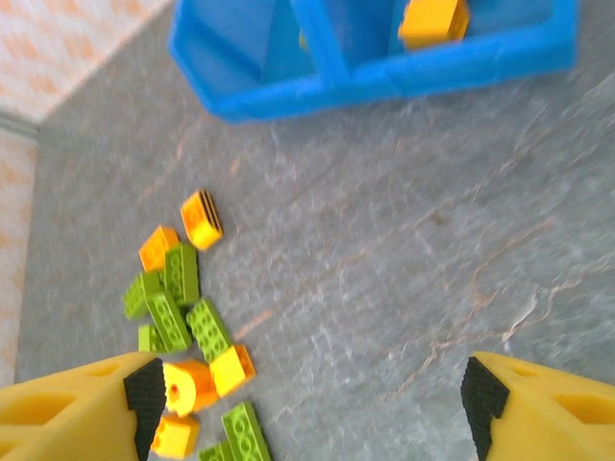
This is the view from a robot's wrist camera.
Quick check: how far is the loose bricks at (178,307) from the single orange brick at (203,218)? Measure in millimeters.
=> 100
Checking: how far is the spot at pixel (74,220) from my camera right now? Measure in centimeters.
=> 62
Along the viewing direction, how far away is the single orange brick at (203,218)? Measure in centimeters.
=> 40
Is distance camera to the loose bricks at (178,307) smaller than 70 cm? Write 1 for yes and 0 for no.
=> 1
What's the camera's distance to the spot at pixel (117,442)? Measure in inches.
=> 3
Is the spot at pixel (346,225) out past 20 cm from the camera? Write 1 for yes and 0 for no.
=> 1
